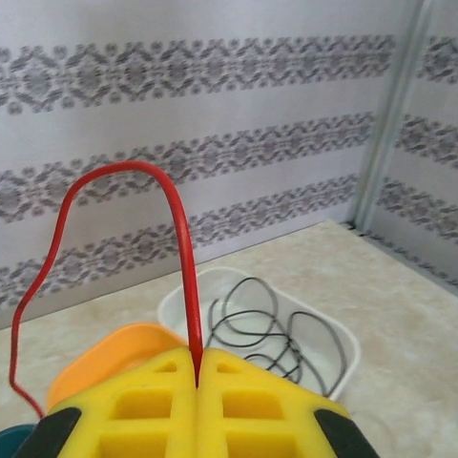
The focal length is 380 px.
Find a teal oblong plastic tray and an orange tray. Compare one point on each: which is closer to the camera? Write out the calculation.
Teal oblong plastic tray: pixel (4, 444), depth: about 35.5 cm
Orange tray: pixel (137, 343), depth: about 48.1 cm
Depths: 35.5 < 48.1
Closer: teal oblong plastic tray
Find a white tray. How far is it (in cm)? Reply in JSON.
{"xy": [216, 281], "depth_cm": 58.5}
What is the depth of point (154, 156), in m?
0.543
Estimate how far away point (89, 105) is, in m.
0.462
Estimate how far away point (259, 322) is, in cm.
56.4
